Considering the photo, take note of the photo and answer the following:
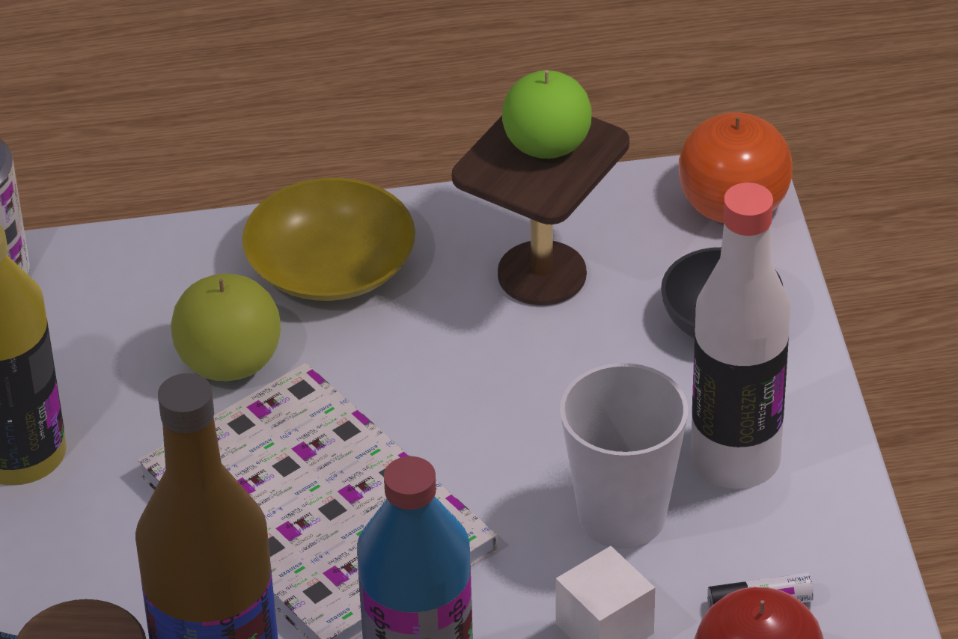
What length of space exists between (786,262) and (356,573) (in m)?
0.420

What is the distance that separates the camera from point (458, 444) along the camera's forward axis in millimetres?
2207

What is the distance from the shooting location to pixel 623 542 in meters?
2.133

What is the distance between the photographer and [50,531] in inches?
84.99

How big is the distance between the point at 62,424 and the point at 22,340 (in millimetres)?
108

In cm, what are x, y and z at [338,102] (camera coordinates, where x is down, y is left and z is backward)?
(-22.6, 14.6, -344.2)

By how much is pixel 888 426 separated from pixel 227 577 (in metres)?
1.323

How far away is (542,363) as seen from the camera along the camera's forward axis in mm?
2260

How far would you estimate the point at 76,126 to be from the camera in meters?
3.424

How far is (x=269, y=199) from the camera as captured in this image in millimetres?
2343

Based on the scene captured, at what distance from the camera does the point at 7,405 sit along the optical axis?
84.10 inches

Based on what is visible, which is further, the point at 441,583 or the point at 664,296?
the point at 664,296

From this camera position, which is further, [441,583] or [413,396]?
[413,396]

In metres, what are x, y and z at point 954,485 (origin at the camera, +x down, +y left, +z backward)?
(0.153, -0.438, -3.040)

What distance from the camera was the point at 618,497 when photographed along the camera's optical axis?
2.095m

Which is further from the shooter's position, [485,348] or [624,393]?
[485,348]

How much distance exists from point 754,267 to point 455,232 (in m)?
0.357

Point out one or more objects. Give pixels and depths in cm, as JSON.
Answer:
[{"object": "block", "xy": [605, 599], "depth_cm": 204.9}]
